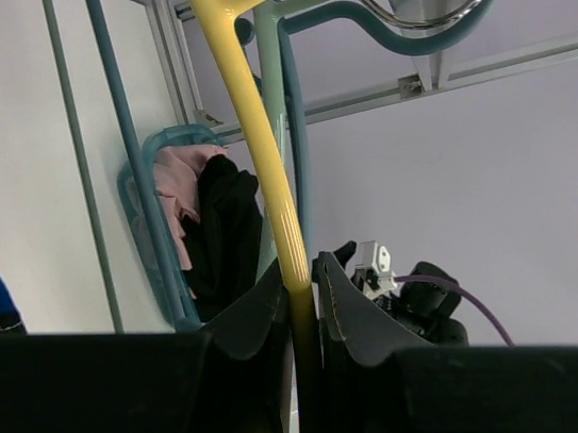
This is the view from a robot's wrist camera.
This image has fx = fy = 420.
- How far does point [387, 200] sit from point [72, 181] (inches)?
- roughly 23.4 inches
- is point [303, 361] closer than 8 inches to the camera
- yes
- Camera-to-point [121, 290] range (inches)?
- roughly 24.7 inches
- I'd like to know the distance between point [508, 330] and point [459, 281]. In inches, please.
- roughly 5.8 inches
